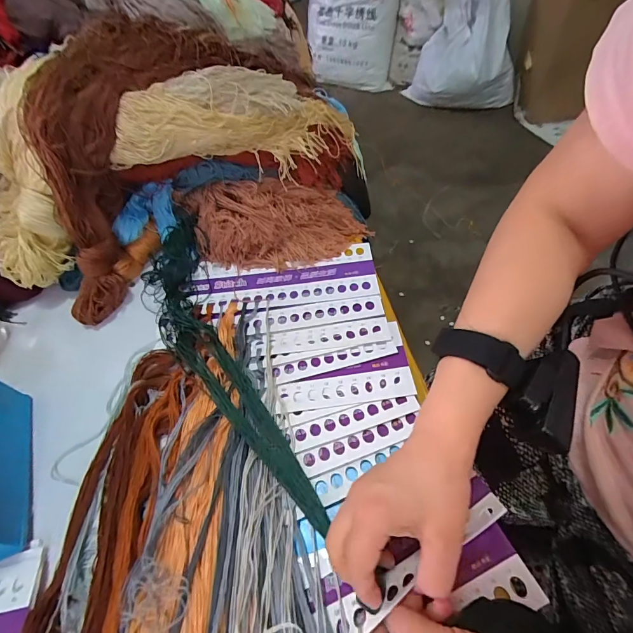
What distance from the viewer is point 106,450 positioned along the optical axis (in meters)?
0.34

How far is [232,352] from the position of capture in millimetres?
374

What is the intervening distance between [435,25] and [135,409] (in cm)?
166.7

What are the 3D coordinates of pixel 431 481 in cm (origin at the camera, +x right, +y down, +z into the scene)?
(7.3, 10.4, 24.2)

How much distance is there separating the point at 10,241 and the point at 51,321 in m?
0.09

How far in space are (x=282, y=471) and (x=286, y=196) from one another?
0.30m

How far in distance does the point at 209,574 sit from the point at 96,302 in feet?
0.96

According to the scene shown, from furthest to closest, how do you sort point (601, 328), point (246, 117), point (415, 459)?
point (246, 117) → point (601, 328) → point (415, 459)

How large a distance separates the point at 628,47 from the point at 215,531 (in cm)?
39.8

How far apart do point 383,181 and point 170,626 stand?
53.10 inches

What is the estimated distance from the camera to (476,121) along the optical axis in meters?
1.41

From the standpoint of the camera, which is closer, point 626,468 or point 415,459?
point 415,459

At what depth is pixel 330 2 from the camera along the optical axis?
1.29m

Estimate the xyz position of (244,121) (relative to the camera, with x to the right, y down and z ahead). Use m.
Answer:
(-0.073, -0.196, 0.386)

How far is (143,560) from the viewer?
274mm

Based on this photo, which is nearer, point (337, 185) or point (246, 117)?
point (246, 117)

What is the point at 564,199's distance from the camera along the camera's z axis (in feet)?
0.85

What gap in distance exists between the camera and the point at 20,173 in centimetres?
38.6

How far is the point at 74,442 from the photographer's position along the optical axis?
352 millimetres

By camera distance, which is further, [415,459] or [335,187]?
[335,187]

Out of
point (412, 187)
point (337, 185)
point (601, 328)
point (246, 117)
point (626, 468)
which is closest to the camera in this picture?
point (626, 468)

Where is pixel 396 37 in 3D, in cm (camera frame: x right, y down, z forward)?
(30.0, -105.0, 143.9)

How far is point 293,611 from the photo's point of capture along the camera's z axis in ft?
0.83
